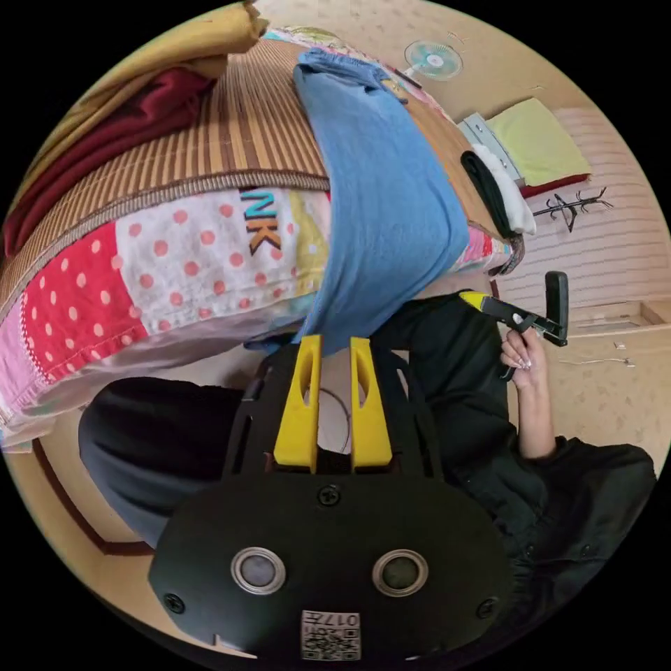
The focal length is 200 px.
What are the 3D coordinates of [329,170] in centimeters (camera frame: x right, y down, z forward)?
(-1.0, -16.4, 14.5)

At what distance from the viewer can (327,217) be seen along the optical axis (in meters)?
0.164

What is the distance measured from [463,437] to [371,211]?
41.7 centimetres

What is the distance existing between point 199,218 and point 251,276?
6.4 cm

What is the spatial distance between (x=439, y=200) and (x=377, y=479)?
15.16 inches

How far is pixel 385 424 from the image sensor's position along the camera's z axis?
73 mm

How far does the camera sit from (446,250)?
0.295m

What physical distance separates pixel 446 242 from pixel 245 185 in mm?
310

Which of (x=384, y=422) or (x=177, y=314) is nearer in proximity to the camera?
(x=384, y=422)

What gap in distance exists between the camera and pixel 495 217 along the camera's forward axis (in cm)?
54.5

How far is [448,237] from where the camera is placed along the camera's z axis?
0.922 feet

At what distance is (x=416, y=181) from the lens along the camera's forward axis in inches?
8.91

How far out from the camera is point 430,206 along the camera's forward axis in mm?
243

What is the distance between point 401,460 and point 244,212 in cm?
18.4

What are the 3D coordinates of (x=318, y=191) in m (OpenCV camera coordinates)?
(-0.020, -0.141, 0.152)

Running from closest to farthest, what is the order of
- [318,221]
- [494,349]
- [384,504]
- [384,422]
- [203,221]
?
[384,504], [384,422], [203,221], [318,221], [494,349]

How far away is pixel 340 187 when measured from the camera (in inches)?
6.06

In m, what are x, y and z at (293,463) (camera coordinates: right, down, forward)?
(-0.016, 0.042, 0.060)

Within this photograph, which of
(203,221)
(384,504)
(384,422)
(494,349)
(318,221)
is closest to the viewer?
(384,504)

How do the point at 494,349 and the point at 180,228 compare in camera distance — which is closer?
the point at 180,228

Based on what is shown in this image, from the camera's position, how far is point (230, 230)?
122 mm

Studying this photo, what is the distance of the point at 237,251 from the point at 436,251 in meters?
0.286

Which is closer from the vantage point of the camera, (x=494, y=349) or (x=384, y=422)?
(x=384, y=422)
